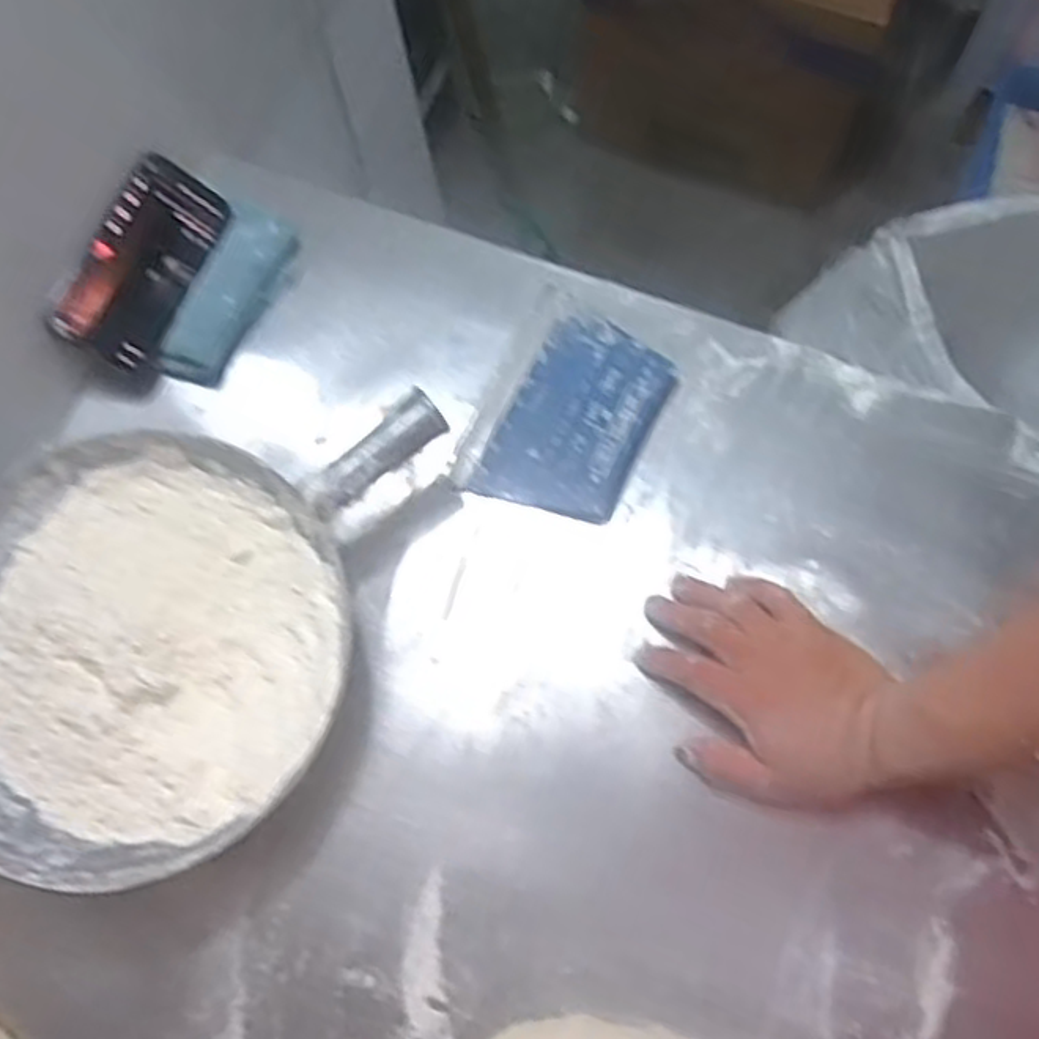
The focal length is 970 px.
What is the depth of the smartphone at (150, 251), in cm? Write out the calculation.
Edge pixels: (195, 176), (96, 358)
True size parallel to the image plane ≈ 14.2 cm
Size in pixels = √((195 - 96)² + (358 - 176)²) = 207 px
Depth = focal length × true size / size in pixels = 970 × 14.2 / 207 = 66.5 cm
